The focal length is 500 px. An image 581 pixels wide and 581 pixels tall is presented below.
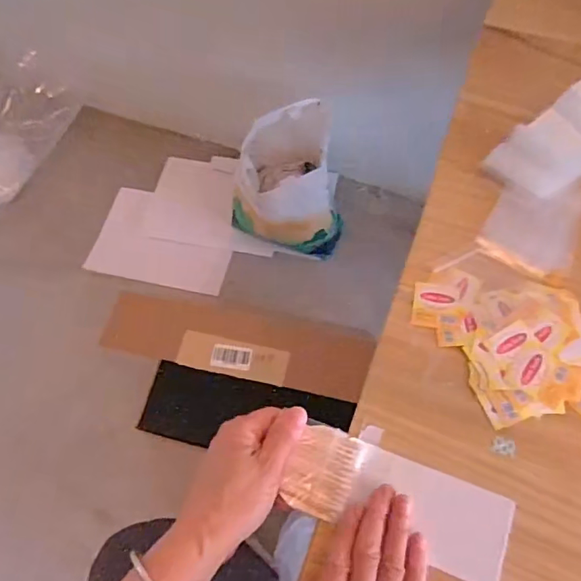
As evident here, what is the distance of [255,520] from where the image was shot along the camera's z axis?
350 mm

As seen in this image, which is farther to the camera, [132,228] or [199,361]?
[132,228]

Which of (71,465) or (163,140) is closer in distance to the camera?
(71,465)

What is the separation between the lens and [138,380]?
1.120 meters

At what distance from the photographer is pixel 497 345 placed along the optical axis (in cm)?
42.8

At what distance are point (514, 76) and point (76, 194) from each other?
1325mm

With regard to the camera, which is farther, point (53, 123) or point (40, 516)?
point (53, 123)

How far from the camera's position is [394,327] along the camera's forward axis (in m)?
0.450

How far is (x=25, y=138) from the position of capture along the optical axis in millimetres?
1430

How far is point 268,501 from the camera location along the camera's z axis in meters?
0.359

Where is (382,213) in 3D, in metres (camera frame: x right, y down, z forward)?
(0.211, -0.176, 1.162)

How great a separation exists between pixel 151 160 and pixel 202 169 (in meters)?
0.330

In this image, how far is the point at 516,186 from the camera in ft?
1.633

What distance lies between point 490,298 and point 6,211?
1495 mm

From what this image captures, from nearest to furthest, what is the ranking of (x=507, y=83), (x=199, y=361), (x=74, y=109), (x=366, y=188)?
(x=507, y=83), (x=199, y=361), (x=366, y=188), (x=74, y=109)

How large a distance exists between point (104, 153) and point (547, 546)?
57.51 inches

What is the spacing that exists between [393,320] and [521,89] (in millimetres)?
332

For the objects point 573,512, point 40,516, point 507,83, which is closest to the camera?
point 573,512

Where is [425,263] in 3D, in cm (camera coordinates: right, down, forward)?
(12.6, -2.6, 47.1)

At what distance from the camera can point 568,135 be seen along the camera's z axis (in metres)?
0.502

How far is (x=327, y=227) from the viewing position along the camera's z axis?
1041mm

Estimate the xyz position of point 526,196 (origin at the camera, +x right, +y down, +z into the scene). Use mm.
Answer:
(232, -92, 496)

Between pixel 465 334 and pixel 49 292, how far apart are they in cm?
157.6
